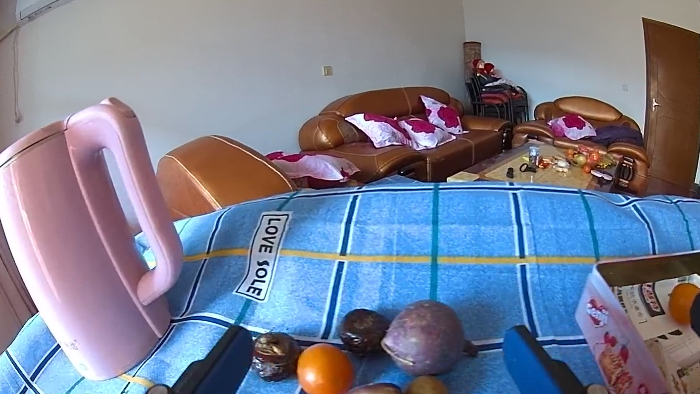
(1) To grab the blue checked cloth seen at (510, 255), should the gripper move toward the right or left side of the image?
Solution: right
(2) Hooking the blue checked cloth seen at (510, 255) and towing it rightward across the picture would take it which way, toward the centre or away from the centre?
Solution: away from the centre
